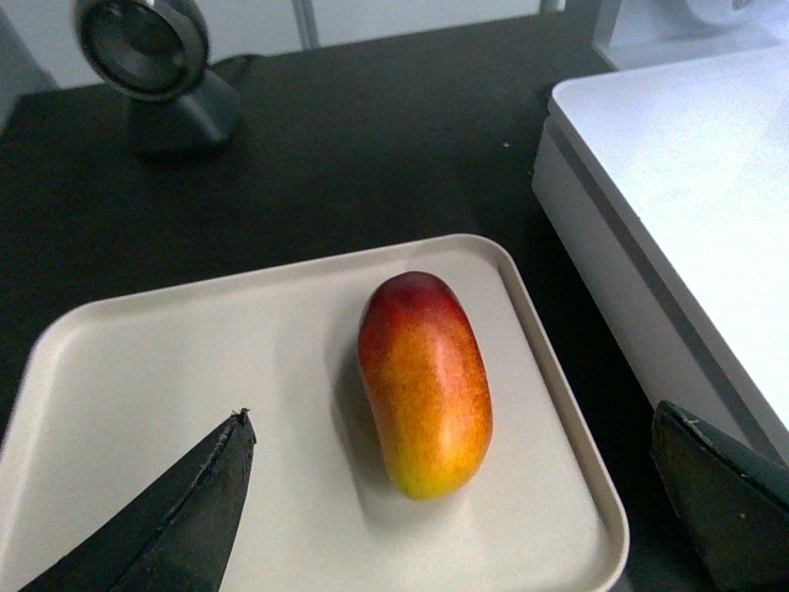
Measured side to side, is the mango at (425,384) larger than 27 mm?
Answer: yes
